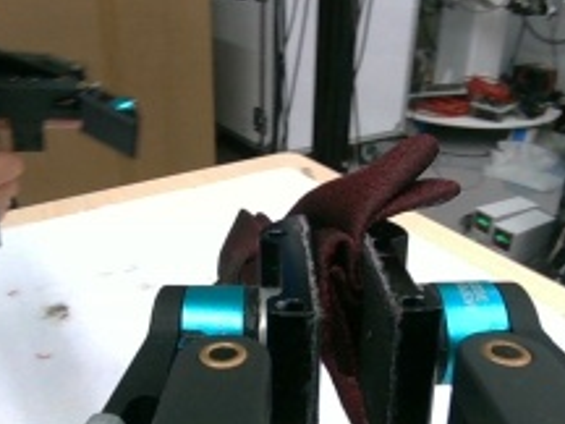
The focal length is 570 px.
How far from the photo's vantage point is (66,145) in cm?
198.8

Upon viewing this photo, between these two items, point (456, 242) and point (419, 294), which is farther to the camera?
point (456, 242)

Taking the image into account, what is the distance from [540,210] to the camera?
1891 mm

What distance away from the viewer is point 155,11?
1.977 meters

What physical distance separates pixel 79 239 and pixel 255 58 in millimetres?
1959

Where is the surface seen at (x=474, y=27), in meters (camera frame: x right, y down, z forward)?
(1.003, -0.962, 3.047)

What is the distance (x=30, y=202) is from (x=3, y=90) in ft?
6.140

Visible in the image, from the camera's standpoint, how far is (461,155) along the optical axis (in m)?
2.816

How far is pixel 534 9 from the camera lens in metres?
2.874

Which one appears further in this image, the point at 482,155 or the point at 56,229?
the point at 482,155

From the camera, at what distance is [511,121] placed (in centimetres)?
293.1

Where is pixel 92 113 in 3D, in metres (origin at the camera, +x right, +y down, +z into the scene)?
(-0.101, -0.052, 0.302)

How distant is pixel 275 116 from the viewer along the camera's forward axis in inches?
57.15

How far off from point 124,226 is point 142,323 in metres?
0.175

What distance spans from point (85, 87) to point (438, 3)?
10.030 feet

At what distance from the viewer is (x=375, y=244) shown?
0.099 meters

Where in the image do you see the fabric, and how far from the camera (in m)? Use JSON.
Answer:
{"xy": [343, 283], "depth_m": 0.103}

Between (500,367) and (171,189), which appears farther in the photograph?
(171,189)
